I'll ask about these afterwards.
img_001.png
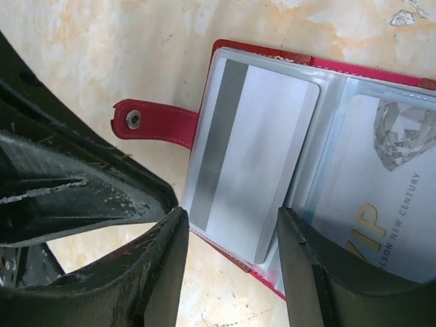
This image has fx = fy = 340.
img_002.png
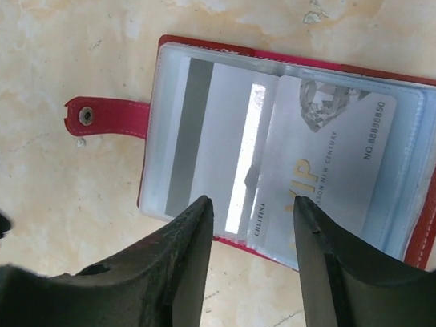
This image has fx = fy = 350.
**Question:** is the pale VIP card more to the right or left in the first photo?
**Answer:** right

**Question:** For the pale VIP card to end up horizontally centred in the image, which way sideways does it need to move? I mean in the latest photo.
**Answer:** left

